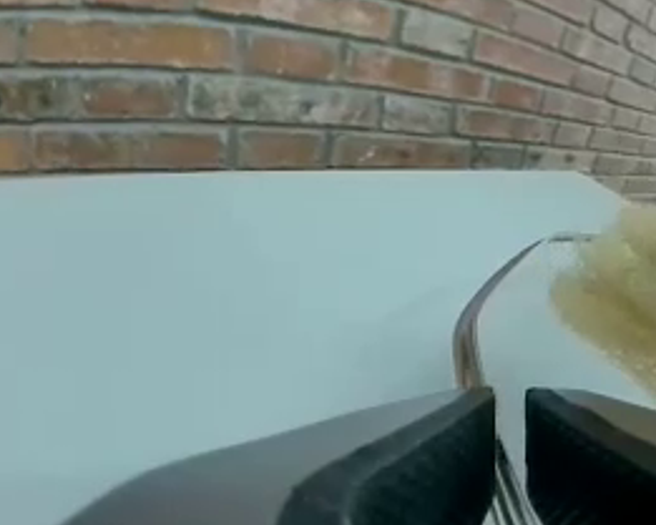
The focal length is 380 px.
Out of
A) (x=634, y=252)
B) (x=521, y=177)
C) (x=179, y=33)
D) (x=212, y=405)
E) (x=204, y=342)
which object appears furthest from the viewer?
(x=521, y=177)

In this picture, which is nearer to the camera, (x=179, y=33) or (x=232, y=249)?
(x=232, y=249)

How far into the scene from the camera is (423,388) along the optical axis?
214mm

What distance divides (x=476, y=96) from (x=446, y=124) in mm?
66

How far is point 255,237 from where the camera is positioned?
317mm

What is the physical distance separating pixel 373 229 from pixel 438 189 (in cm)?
12.5

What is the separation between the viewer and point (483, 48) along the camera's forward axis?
47.0 cm

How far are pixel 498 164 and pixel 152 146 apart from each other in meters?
0.53

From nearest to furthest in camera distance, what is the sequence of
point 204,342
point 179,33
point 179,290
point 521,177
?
1. point 204,342
2. point 179,290
3. point 179,33
4. point 521,177

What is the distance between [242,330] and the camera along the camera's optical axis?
24.5 centimetres

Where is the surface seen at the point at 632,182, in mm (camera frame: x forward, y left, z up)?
(764, -783, 202)

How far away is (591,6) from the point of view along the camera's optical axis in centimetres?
44.8

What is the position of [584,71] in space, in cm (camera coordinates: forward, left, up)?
(52.8, -44.4, 35.6)

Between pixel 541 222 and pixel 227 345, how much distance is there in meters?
0.34

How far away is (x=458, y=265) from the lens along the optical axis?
0.31 metres

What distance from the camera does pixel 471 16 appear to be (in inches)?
17.17

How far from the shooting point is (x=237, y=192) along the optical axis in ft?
1.21

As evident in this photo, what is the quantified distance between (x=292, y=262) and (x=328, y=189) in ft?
0.40

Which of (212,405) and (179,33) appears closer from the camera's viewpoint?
(212,405)

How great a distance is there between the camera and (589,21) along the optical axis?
464 mm

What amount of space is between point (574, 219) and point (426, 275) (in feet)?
0.78

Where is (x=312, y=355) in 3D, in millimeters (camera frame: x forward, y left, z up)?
(233, 10, -54)

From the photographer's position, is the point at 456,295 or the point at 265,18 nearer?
the point at 456,295
